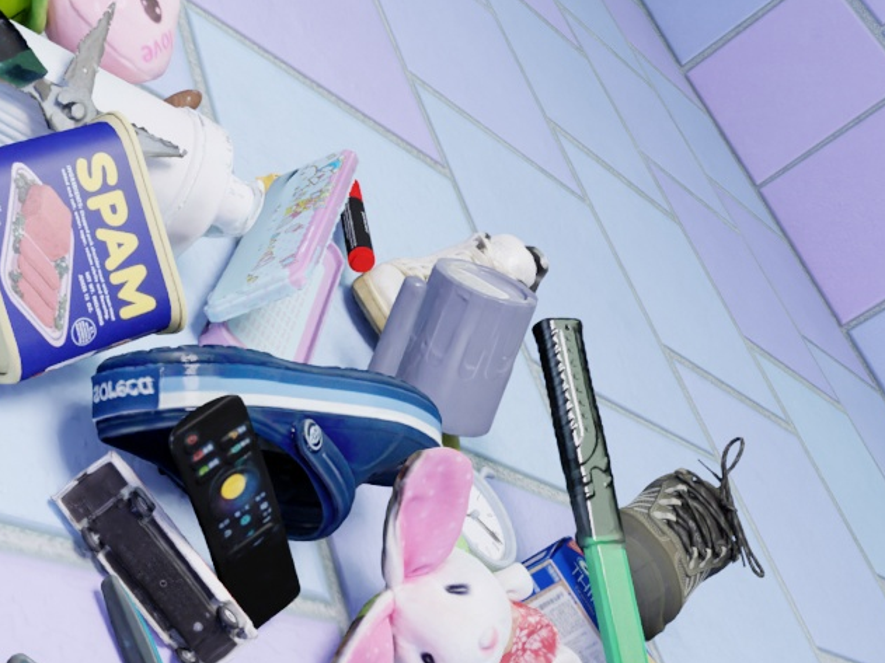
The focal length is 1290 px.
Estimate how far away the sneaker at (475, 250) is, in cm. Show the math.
Edges: (356, 302), (543, 252)
Actual span parallel to the image plane ≈ 15.5 cm
Apparent span = sqrt((543 - 356)^2 + (302 - 252)^2) = 194 px
Depth = focal length * actual span / apparent span = 1290 * 15.5 / 194 = 103.1 cm
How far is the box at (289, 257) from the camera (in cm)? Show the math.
Edges: (343, 151), (266, 353)
Actual span parallel to the image plane ≈ 14.4 cm
Apparent span = sqrt((343 - 266)^2 + (353 - 151)^2) = 216 px
Depth = focal length * actual span / apparent span = 1290 * 14.4 / 216 = 86.0 cm
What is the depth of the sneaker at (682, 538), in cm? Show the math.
Edges: (740, 437), (646, 639)
Actual span parallel to the image plane ≈ 16.8 cm
Apparent span = sqrt((740 - 646)^2 + (639 - 437)^2) = 223 px
Depth = focal length * actual span / apparent span = 1290 * 16.8 / 223 = 97.2 cm
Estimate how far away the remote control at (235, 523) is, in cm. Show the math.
Edges: (200, 405), (272, 618)
Actual span parallel to the image plane ≈ 10.8 cm
Apparent span = sqrt((272 - 200)^2 + (618 - 405)^2) = 225 px
Depth = focal length * actual span / apparent span = 1290 * 10.8 / 225 = 61.9 cm
